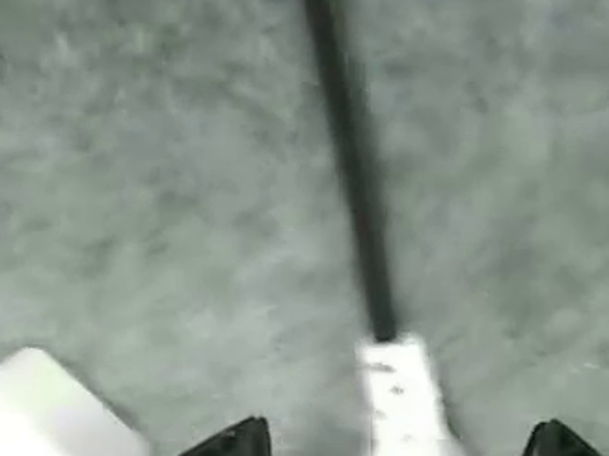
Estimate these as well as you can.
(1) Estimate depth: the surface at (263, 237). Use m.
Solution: approx. 0.132 meters
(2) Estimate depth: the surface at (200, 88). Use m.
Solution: approx. 0.125 meters
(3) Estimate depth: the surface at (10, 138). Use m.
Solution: approx. 0.136 meters
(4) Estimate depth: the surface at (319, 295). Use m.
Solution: approx. 0.133 meters
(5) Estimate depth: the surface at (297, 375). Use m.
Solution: approx. 0.140 meters
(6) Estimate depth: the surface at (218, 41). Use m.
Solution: approx. 0.122 meters
